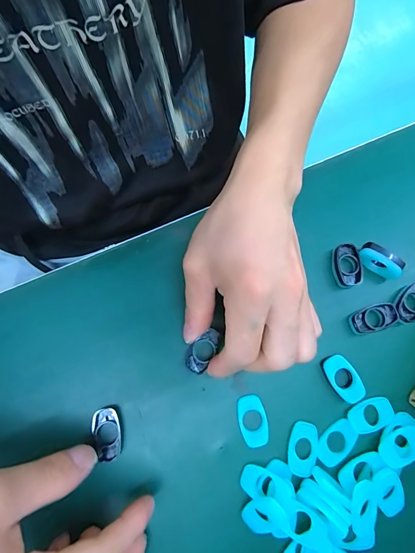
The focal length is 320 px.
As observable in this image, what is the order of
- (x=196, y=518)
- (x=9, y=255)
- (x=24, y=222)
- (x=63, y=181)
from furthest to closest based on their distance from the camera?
(x=9, y=255)
(x=24, y=222)
(x=63, y=181)
(x=196, y=518)

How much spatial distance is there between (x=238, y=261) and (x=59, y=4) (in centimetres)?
17.0

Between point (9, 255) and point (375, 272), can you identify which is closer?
point (375, 272)

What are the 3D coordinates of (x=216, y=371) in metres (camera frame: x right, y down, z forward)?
(0.006, 0.060, 0.206)

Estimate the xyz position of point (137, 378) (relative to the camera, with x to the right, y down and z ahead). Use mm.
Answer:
(-50, 74, 234)

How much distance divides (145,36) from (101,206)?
14.7cm

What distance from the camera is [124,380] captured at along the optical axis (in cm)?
23.4

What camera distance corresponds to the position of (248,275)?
17.3 centimetres

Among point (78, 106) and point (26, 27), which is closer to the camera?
point (26, 27)

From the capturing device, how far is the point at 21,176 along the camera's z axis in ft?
0.863

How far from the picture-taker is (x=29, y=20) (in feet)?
0.588

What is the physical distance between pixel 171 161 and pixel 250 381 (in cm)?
21.5

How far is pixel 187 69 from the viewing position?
0.253 m

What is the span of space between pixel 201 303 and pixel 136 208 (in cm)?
17.9

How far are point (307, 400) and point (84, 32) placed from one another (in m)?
0.274

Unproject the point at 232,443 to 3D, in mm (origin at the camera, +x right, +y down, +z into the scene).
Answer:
(17, 113, 218)

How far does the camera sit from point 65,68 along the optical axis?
20.9cm

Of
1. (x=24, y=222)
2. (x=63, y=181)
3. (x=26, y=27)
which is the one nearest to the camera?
(x=26, y=27)

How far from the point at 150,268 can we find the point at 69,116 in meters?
0.126

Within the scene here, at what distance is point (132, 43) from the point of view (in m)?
0.215

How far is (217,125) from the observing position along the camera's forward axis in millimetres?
295

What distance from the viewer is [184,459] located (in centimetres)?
21.7

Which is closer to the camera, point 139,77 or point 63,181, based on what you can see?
point 139,77
